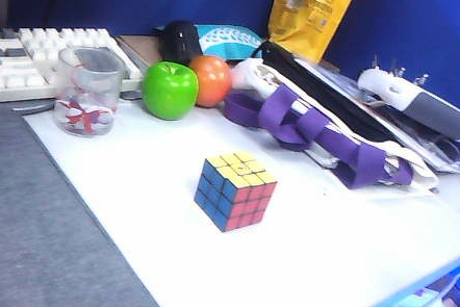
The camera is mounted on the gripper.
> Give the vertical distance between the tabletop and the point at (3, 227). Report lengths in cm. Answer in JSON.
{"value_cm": 2.1}
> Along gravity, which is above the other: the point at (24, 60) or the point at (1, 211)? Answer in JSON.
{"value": "point at (24, 60)"}
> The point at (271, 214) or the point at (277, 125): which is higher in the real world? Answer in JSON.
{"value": "point at (277, 125)"}
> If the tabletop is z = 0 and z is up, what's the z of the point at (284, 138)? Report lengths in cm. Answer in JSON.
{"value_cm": 2.9}
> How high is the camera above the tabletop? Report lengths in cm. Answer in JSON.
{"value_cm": 31.1}
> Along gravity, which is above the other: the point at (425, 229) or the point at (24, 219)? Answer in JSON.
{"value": "point at (24, 219)"}
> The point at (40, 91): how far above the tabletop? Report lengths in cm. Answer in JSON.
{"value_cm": 2.8}
